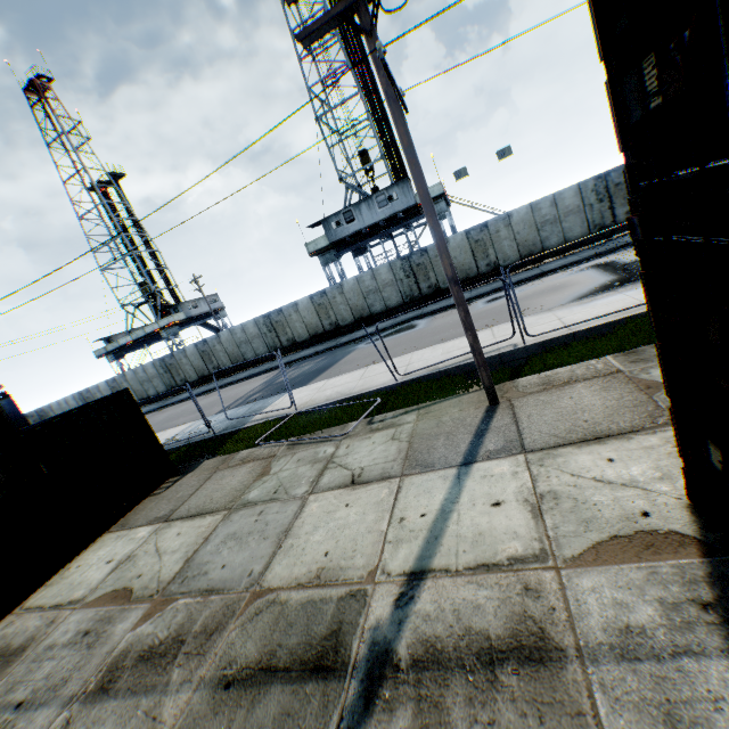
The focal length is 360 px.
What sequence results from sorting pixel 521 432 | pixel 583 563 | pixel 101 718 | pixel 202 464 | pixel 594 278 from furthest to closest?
pixel 594 278, pixel 202 464, pixel 521 432, pixel 101 718, pixel 583 563

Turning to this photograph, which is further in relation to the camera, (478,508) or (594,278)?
(594,278)

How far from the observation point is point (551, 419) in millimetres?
6172

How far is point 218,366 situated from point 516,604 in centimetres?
2922

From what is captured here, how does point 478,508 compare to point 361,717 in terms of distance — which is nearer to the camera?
point 361,717

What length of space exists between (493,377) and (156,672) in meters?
8.18

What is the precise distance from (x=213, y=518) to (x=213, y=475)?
8.33ft

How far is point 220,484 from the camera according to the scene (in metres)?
9.16

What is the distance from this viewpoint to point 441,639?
3498 mm

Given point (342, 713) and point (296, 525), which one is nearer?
point (342, 713)

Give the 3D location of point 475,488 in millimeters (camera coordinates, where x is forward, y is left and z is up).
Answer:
(5320, -1621, -1804)

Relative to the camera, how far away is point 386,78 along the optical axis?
6.00 metres

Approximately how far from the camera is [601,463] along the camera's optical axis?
15.8 feet

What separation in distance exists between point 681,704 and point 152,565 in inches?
302

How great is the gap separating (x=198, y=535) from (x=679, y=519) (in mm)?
7553

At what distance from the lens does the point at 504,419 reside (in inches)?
267

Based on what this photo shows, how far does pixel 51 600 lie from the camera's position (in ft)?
23.2

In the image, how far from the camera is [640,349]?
7.24 metres

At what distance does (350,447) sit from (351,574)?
3649mm

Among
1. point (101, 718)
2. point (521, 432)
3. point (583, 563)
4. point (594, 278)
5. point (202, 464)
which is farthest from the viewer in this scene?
point (594, 278)

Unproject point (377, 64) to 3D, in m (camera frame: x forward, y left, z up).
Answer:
(5.97, -0.21, 4.92)

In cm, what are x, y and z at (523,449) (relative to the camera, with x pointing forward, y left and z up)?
(573, -250, -133)

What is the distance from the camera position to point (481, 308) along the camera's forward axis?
17312mm
